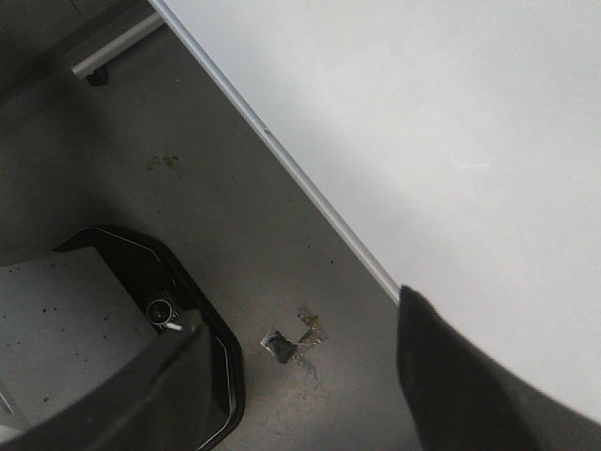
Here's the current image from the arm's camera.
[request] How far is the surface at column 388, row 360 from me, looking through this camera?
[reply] Approximately 106.6 cm.
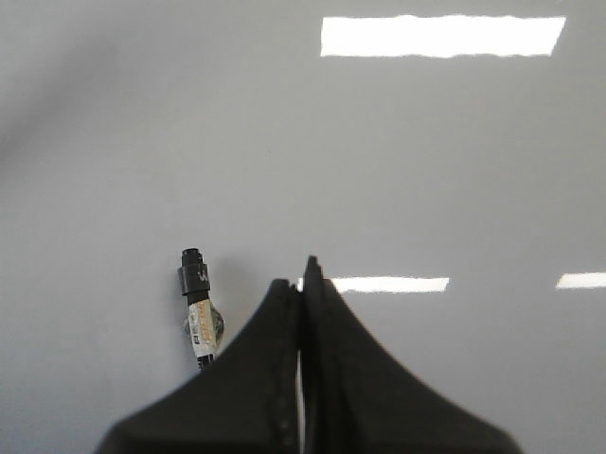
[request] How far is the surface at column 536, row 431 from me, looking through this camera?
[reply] Approximately 36.5 cm.
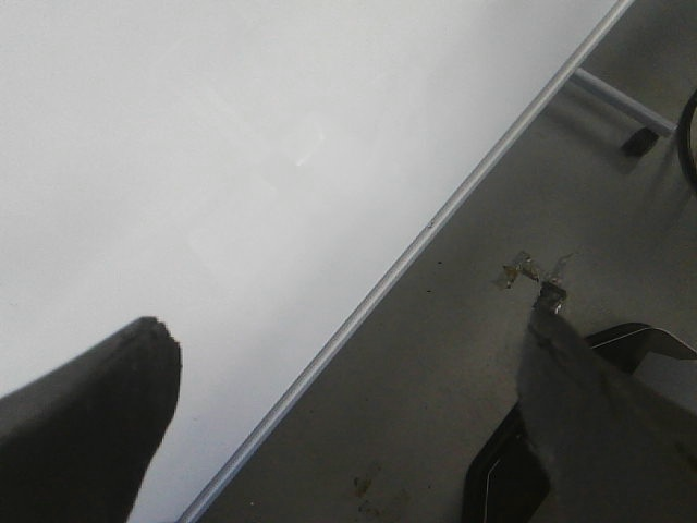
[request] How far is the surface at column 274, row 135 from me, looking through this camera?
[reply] Approximately 35.1 cm.
